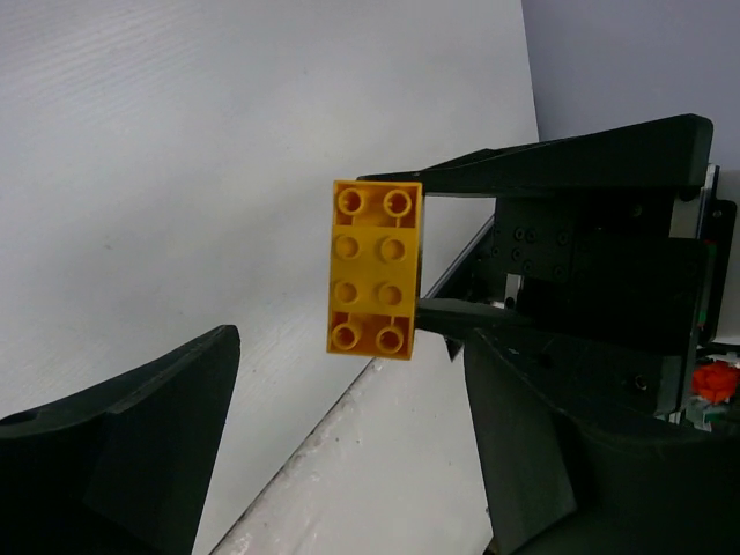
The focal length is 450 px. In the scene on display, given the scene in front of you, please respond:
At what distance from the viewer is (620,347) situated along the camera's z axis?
0.15 metres

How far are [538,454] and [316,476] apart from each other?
0.42 m

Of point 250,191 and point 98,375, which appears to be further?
point 250,191

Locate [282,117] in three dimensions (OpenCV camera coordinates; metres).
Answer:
(-0.065, -0.132, 0.356)

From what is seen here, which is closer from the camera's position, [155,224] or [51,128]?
[51,128]

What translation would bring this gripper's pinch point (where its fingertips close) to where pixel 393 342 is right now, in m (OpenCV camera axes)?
(0.016, 0.004, 0.013)

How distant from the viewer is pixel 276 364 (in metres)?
0.40

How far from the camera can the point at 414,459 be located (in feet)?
1.98

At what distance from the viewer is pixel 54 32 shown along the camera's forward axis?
0.793 feet

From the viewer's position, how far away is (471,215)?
592mm

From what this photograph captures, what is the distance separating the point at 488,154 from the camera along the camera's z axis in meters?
0.21

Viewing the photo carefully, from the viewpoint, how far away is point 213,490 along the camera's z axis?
1.231ft

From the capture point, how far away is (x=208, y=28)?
301 mm

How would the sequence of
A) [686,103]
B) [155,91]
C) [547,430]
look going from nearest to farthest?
[547,430]
[155,91]
[686,103]

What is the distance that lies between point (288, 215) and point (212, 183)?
73mm

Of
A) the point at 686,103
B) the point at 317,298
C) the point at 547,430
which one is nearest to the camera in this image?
the point at 547,430

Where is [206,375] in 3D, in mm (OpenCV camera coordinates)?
(-42, 24, 119)

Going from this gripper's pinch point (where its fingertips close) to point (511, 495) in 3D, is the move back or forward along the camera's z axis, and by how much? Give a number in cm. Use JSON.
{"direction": "back", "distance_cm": 5.0}

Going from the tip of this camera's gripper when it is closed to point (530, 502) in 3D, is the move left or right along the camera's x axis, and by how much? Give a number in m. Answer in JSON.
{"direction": "right", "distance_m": 0.038}

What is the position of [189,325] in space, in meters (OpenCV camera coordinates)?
(-0.130, 0.030, 0.332)

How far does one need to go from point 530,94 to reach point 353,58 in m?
0.36

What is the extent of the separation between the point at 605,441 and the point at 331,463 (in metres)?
0.46

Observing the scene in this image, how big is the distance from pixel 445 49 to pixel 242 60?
0.852 feet

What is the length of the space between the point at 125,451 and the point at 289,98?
0.33 metres

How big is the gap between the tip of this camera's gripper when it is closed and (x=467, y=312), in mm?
63

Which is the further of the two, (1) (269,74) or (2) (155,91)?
(1) (269,74)

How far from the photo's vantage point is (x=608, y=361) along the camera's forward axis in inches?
6.21
